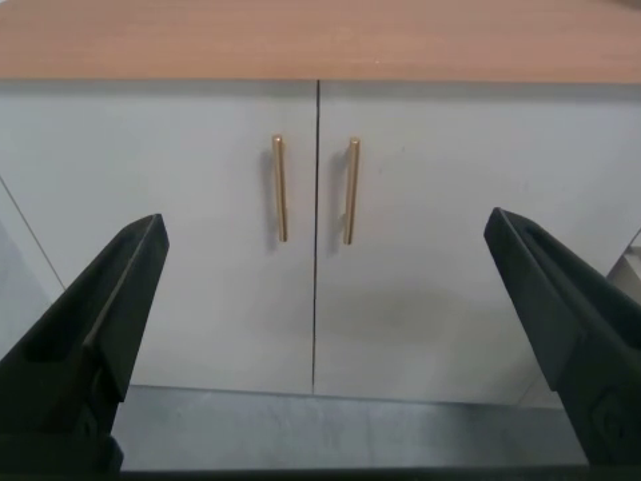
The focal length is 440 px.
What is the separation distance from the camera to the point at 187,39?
40.8 cm

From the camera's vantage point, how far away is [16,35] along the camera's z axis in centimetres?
41.3

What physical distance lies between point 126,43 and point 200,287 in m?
0.33

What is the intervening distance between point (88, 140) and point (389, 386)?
2.095 feet

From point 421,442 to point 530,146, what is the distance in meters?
0.66

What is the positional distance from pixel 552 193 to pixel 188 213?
417mm

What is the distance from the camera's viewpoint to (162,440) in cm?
86.3

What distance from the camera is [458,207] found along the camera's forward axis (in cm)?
51.7

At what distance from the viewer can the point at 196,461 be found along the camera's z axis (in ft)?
2.76

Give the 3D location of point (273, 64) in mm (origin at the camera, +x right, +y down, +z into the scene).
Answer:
(-42, -156, 389)

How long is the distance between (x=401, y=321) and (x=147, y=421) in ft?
1.92

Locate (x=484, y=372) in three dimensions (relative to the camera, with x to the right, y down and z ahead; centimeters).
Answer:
(28.5, 23.0, 77.9)

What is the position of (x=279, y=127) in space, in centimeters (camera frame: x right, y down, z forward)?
(-4.1, -11.3, 44.0)

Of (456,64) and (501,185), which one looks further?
(501,185)

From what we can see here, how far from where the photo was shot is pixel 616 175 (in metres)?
0.49

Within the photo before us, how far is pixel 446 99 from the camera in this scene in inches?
16.60

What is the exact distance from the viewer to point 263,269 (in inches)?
23.12

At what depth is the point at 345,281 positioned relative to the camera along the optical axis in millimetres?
606

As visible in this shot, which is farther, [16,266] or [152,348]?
[152,348]

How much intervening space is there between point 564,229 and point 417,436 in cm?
54.9

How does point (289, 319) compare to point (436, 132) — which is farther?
point (289, 319)

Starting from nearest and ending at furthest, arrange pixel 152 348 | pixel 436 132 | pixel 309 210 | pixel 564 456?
pixel 436 132, pixel 309 210, pixel 152 348, pixel 564 456

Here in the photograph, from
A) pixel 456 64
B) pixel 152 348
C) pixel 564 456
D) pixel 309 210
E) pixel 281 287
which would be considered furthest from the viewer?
pixel 564 456
